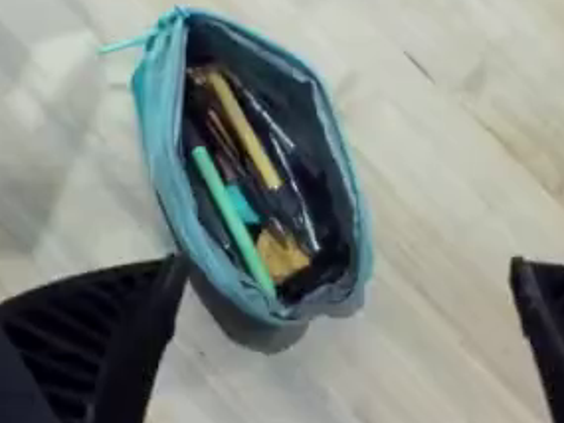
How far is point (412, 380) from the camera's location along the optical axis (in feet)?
1.58

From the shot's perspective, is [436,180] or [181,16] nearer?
[181,16]

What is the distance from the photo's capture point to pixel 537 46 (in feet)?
1.95

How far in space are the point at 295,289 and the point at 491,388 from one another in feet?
0.50

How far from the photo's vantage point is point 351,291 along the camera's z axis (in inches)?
17.30

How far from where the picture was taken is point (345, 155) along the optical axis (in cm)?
42.9

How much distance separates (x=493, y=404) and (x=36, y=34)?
1.371ft

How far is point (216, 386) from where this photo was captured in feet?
1.53

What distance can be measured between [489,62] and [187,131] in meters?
0.26

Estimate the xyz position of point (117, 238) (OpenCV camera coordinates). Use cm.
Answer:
(-10.9, 1.8, 49.5)

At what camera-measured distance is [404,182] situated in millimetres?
533

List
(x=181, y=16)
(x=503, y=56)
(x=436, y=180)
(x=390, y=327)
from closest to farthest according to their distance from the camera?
(x=181, y=16)
(x=390, y=327)
(x=436, y=180)
(x=503, y=56)

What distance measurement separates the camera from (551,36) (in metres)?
0.60

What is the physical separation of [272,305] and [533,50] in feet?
1.07

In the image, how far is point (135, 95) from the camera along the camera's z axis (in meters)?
0.52

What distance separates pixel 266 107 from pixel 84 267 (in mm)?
160

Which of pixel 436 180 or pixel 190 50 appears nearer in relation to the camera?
pixel 190 50

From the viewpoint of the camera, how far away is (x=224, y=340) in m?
0.48

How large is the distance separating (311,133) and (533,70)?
0.23 m

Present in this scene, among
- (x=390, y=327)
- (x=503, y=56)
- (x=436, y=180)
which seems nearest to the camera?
(x=390, y=327)

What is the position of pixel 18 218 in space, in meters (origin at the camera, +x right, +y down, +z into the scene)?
(-0.172, 0.005, 0.493)

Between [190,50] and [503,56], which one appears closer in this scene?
[190,50]

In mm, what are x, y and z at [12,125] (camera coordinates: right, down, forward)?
(-184, -59, 515)
